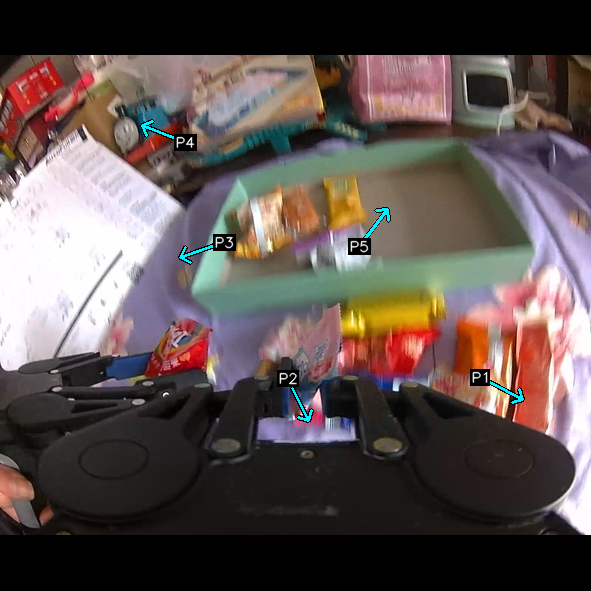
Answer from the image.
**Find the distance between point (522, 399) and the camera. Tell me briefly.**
It's about 17.0 centimetres away.

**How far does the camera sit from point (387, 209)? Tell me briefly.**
36.0 centimetres.

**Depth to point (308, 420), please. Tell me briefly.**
Approximately 23.5 centimetres.

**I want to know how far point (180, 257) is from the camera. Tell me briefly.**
About 45.5 centimetres from the camera.

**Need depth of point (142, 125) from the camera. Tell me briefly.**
Point (142, 125) sits about 52.7 centimetres away.

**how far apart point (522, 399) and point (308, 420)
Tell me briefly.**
roughly 19.6 centimetres

